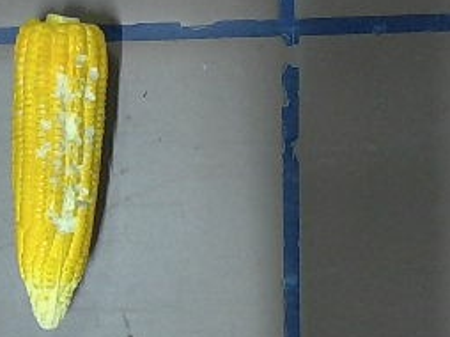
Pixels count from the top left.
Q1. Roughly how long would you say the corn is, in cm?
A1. about 17.6 centimeters

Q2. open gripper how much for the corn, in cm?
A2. about 4.6 centimeters

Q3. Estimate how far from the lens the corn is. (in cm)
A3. about 43.6 centimeters

